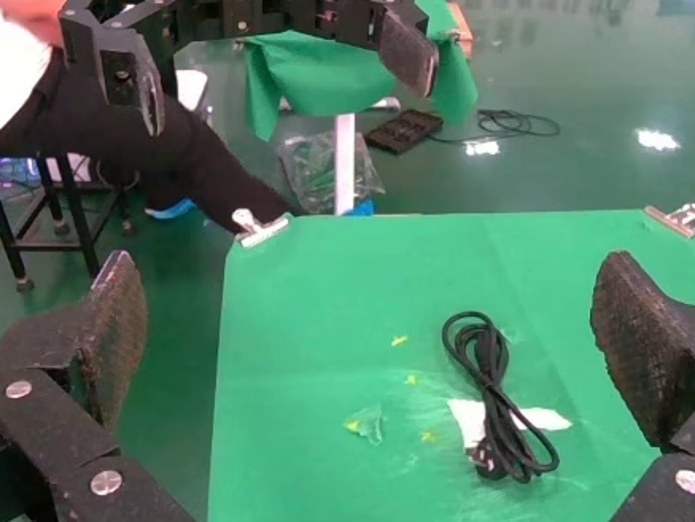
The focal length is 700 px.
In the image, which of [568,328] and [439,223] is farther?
[439,223]

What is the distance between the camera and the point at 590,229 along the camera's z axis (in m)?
0.899

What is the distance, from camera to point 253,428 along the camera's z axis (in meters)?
0.636

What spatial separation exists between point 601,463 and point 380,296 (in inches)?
11.22

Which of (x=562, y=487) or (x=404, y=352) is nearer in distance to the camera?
(x=562, y=487)

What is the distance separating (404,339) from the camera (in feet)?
2.404

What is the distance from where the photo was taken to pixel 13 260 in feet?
5.647

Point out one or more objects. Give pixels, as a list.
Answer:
- power cord (501, 395)

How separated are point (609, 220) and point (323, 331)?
0.428m

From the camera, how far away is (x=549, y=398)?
0.670 m

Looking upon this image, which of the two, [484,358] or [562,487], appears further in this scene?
[484,358]

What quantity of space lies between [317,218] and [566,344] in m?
0.353

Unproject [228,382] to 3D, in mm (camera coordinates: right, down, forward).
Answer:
(-117, 118, 680)

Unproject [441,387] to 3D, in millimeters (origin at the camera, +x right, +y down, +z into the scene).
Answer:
(89, 121, 679)

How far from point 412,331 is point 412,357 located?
0.128ft

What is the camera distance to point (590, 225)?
2.978 ft

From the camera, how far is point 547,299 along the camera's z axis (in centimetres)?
78.8

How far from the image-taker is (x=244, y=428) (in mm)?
636
